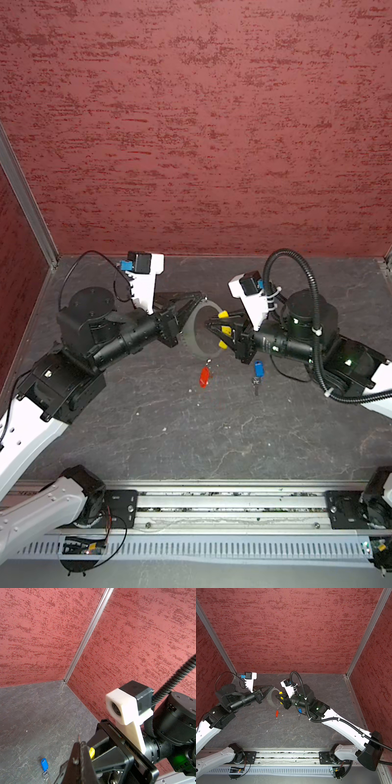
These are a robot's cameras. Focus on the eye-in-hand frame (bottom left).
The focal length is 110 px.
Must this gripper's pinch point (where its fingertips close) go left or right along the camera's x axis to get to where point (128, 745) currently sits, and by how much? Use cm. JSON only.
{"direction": "right", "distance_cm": 6.0}

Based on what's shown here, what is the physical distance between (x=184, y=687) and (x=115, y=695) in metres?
0.647

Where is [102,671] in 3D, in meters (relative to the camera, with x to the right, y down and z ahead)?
(0.022, -0.102, 0.831)

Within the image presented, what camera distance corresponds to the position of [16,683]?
0.604m

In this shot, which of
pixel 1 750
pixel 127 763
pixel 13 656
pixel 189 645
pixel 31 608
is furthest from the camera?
pixel 189 645

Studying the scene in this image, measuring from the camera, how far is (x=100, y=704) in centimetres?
87.1

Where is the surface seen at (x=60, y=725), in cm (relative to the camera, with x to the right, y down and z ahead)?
(-20.9, 20.6, 58.7)

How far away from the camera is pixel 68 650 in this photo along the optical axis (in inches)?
31.27

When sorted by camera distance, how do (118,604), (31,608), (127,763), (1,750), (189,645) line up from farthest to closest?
(118,604)
(189,645)
(31,608)
(1,750)
(127,763)

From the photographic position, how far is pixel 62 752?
1.615 feet

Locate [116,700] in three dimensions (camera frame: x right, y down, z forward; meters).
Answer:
(0.020, 0.016, 0.132)

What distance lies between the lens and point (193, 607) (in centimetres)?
58.7

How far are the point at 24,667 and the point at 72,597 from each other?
445mm

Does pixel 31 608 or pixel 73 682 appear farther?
pixel 73 682

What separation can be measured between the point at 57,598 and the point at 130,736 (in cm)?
60.9

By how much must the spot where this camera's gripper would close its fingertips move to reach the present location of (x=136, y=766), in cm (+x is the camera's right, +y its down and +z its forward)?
(6.4, 4.6, 6.0)

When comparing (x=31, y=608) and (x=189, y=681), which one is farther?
(x=189, y=681)

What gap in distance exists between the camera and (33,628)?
1.608 feet

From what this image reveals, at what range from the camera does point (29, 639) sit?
50.8cm

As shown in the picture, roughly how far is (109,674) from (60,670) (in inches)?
15.46

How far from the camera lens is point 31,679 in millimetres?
683

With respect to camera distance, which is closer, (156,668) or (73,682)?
(156,668)

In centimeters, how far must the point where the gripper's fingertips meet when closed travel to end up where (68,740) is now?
52.5

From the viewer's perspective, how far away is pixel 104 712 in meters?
0.864

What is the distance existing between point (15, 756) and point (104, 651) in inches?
28.94

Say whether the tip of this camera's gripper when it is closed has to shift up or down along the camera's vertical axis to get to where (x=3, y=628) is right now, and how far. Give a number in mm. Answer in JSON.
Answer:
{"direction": "up", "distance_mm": 270}

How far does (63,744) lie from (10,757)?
0.730 ft
